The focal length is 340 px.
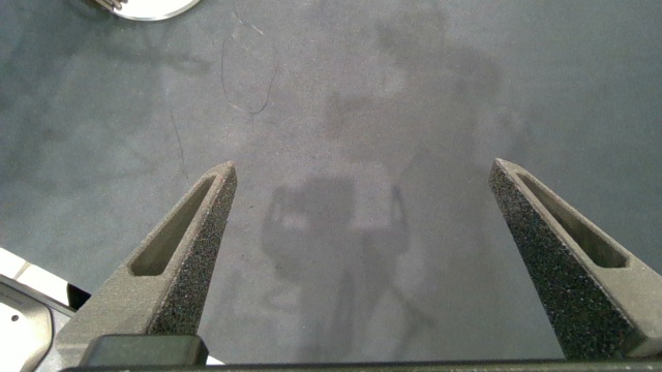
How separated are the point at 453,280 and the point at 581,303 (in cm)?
23.6

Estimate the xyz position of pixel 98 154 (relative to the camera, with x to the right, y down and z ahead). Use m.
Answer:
(-0.209, -0.028, 0.295)

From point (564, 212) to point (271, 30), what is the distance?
0.274m

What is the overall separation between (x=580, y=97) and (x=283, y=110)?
0.876 feet

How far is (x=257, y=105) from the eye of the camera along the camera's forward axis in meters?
0.295

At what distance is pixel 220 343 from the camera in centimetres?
30.1

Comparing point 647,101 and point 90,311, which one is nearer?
point 90,311

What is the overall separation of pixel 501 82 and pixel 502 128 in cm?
4.1

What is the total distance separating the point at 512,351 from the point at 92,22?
47.5 cm

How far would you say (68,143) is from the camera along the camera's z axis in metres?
0.294

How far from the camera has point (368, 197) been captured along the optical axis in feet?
0.983

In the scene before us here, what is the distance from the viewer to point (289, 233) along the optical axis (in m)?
0.299

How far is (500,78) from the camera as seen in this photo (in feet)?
0.979

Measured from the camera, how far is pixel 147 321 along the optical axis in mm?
66

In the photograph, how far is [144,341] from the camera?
0.201ft

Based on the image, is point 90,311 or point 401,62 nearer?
point 90,311

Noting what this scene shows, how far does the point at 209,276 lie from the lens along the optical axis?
9.9cm

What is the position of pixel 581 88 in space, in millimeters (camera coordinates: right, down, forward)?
(222, -89, 300)

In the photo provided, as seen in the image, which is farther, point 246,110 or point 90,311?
point 246,110

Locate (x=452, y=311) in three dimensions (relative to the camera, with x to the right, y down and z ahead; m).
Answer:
(0.106, 0.113, 0.303)

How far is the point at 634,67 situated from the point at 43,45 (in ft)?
1.713
